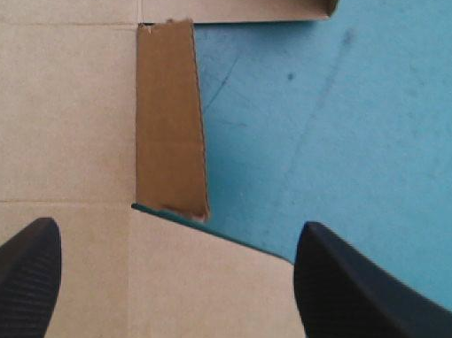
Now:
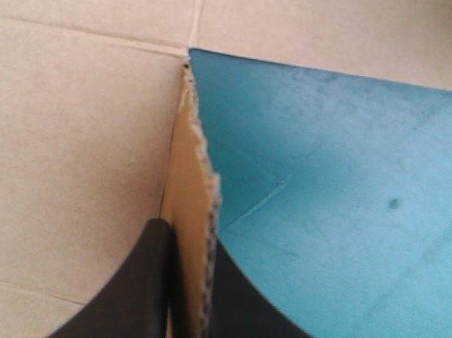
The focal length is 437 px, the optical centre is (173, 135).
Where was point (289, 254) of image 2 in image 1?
[240, 126]
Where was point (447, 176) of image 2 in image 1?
[314, 52]
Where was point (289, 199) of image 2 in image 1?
[230, 90]
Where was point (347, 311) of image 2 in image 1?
[285, 153]
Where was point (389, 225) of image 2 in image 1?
[292, 90]
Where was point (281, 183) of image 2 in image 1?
[222, 82]
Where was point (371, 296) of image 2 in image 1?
[296, 139]
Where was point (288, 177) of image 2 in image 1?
[225, 77]
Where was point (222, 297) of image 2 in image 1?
on the gripper
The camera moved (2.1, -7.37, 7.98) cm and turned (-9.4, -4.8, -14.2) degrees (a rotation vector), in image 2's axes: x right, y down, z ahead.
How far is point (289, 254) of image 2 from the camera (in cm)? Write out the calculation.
Same point in image 1: (240, 126)
Lens distortion: small
Corrected for the turn = (240, 126) rotated by (9.4, 4.8, 14.2) degrees = (288, 75)
Shift in y = 75 - 254 = -179 px
Pixels from centre = 75 - 135 = -60 px
Depth = (focal length × move down - pixels from centre × move ahead) / shift = (437 × (-7.37) - (-60) × 7.98) / (-179) = (-3220.69 - (-478.8)) / (-179) = -2741.89 / (-179) = 15.3 cm
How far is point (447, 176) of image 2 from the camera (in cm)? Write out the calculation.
Same point in image 1: (314, 52)
Lens distortion: small
Corrected for the turn = (314, 52) rotated by (9.4, 4.8, 14.2) degrees = (389, 17)
Shift in y = 17 - 176 = -159 px
Pixels from centre = 17 - 135 = -118 px
Depth = (focal length × move down - pixels from centre × move ahead) / shift = (437 × (-7.37) - (-118) × 7.98) / (-159) = (-3220.69 - (-941.64)) / (-159) = -2279.05 / (-159) = 14.3 cm
